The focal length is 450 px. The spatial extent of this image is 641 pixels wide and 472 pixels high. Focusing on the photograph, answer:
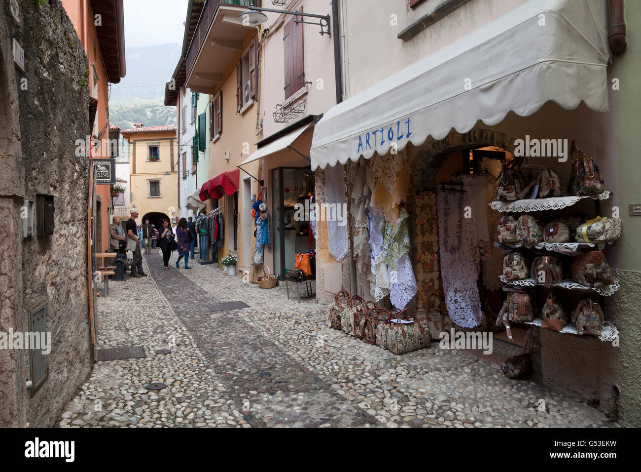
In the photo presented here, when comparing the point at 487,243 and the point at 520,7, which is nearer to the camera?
the point at 520,7

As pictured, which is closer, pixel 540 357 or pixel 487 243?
pixel 540 357

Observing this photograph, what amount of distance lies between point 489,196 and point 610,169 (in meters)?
2.48

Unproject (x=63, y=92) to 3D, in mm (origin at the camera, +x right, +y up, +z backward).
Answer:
(-2100, 1172, -3660)

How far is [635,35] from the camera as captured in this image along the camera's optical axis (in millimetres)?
3066

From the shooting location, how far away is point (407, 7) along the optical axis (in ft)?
17.6

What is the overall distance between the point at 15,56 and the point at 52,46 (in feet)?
2.94

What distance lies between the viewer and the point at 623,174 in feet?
10.3

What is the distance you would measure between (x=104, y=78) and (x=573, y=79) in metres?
15.6

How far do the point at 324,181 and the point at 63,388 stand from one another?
4.23 meters

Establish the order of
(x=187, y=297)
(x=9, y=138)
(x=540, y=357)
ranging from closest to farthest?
(x=9, y=138) → (x=540, y=357) → (x=187, y=297)

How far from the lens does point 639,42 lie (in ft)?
10.0

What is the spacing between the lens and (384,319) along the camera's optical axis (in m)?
5.56

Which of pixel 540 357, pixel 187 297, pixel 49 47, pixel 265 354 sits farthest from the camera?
pixel 187 297

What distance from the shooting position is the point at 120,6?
1198 centimetres

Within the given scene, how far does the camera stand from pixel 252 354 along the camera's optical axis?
5.08 meters

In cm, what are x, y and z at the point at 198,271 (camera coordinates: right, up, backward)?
(-372, -107, -1363)

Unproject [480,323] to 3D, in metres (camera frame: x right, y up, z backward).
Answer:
(1.99, -1.09, -5.56)

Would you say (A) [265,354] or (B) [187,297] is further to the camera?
(B) [187,297]

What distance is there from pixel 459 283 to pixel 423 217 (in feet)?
2.93

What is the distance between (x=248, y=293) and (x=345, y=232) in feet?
12.9

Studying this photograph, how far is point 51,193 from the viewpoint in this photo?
11.0 feet

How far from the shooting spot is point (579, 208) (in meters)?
3.49
